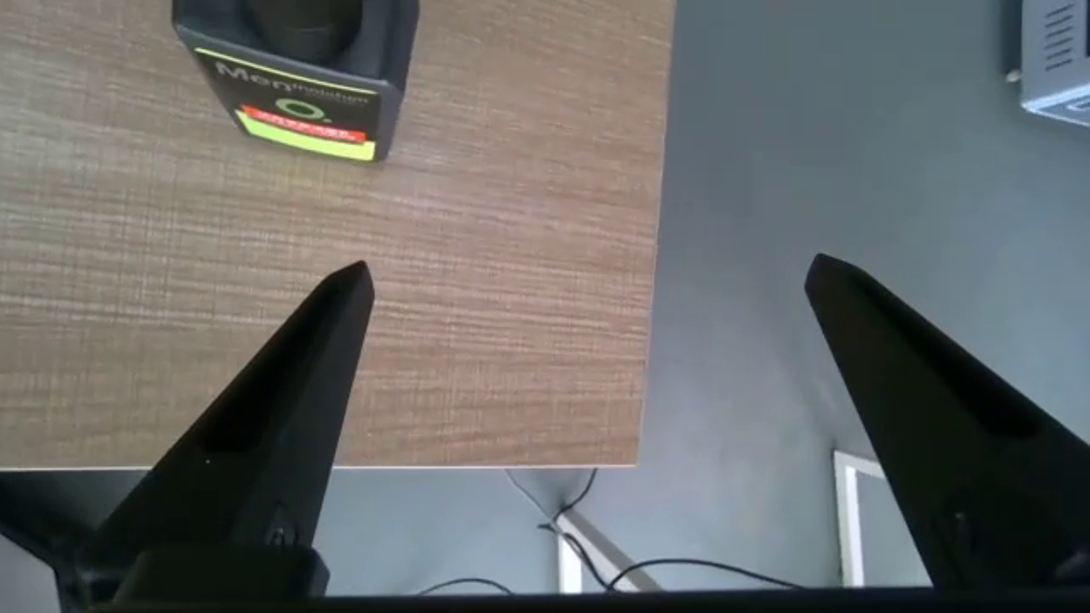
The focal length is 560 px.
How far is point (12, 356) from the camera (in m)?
0.21
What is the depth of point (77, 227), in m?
0.22
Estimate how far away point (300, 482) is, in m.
0.08
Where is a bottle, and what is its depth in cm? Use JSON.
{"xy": [300, 77], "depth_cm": 16.6}
